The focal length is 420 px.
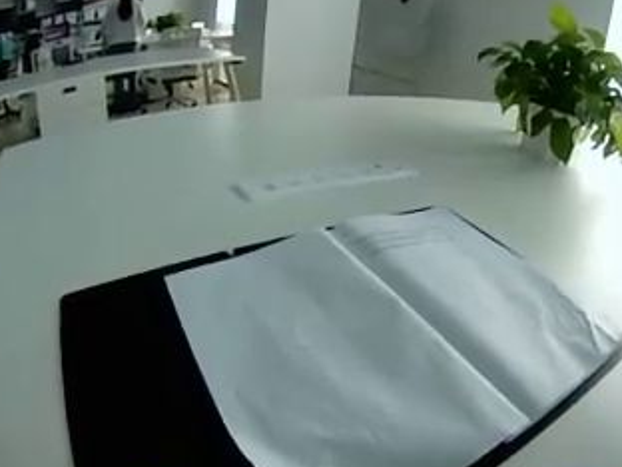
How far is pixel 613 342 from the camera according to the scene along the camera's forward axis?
311 millimetres

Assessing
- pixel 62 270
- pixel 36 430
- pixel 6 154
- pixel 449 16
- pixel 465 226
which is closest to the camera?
pixel 36 430

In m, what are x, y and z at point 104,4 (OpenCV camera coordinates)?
(-2.465, -2.758, 4.005)

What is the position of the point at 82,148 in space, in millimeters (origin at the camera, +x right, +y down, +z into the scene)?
(-476, -190, 775)

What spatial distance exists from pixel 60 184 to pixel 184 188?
241 mm

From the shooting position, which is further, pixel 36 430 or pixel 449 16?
pixel 449 16

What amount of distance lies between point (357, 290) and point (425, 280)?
0.069m

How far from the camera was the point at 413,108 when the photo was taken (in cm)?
117.7

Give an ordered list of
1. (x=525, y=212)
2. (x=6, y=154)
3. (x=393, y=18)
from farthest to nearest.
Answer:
(x=393, y=18), (x=6, y=154), (x=525, y=212)

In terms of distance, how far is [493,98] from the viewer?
2.705 meters

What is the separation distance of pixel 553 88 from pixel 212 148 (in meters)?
0.716

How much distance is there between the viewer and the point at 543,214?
0.588 meters

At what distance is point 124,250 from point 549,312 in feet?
1.486

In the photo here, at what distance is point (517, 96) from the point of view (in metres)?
0.844

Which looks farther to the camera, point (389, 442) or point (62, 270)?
point (62, 270)

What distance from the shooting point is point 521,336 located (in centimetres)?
32.6

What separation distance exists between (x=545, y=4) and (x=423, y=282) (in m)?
2.773

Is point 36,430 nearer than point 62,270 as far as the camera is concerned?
Yes

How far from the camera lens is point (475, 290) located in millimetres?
384

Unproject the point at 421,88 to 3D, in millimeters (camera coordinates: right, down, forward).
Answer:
(878, -1219, 3261)

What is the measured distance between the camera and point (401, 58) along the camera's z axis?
10.986ft

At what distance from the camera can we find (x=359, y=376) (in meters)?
0.294

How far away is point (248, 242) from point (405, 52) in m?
3.247
